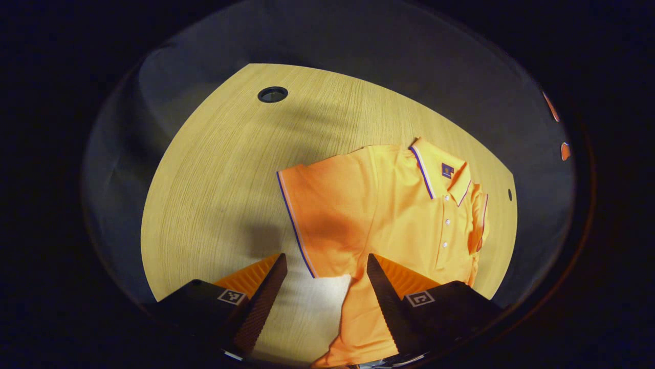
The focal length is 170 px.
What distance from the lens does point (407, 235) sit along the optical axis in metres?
0.215

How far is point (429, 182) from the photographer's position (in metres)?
0.248

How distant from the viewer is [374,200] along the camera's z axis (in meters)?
0.231

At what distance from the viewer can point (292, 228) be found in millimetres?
201

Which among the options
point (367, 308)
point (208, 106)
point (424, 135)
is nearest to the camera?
point (367, 308)

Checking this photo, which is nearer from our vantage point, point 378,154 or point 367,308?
point 367,308

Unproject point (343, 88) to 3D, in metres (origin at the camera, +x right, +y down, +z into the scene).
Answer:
(0.036, -0.249, 0.300)

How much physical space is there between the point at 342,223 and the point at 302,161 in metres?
0.113

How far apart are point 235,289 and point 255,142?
0.224m

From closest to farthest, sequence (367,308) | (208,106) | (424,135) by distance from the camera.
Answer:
1. (367,308)
2. (208,106)
3. (424,135)

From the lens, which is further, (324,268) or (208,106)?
(208,106)

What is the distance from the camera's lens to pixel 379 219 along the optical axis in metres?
0.223

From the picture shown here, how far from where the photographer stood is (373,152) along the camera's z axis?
25.5 cm

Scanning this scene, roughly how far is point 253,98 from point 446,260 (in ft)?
1.689

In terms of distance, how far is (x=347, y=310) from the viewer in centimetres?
17.3

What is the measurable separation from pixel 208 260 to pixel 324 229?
0.177m

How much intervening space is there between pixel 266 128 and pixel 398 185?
0.235 metres

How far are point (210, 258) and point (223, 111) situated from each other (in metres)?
0.289

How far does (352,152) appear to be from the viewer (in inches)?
9.79

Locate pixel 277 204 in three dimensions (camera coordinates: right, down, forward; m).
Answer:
(-0.065, 0.024, 0.208)

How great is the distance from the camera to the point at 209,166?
8.00 inches

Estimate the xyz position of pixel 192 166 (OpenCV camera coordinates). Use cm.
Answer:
(-21.9, -3.9, 19.6)
